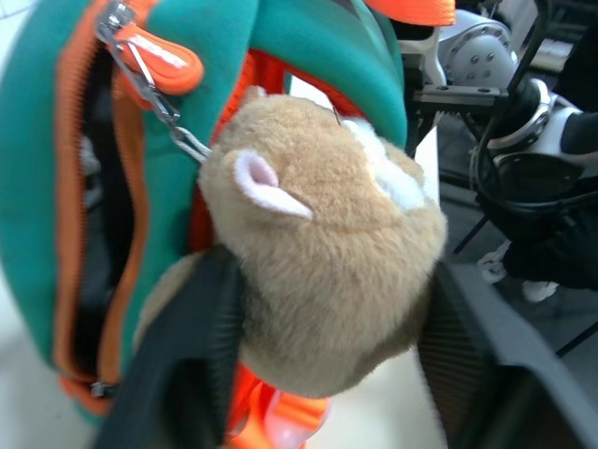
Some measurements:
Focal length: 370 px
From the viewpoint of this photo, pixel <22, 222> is eleven centimetres away.
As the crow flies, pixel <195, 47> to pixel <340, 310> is seven centimetres.
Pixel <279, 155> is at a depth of eight centimetres.
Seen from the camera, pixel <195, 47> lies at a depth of nine centimetres.
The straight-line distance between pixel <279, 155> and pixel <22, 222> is nine centimetres.
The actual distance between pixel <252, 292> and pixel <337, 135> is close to four centimetres.
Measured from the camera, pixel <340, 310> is seven centimetres away.
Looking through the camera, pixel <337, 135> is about nine centimetres away.
